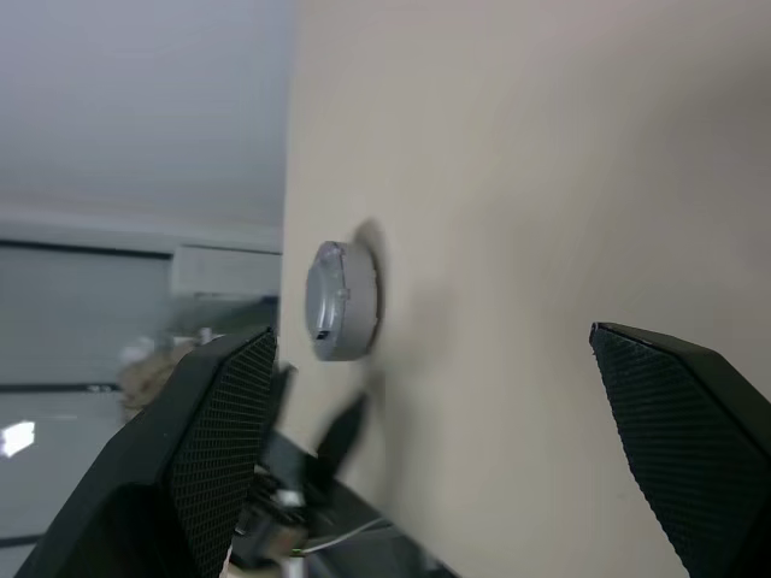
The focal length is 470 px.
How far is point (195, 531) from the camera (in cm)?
6.3
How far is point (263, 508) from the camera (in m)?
0.26
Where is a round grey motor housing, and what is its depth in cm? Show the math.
Pixel: (341, 288)
Edges: (342, 243), (342, 360)
Apparent span = 360 - 243 = 117 px
Physical span ≈ 8.8 cm
Distance = focal length * physical span / apparent span = 470 * 8.8 / 117 = 35.4 cm
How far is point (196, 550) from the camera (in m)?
0.06
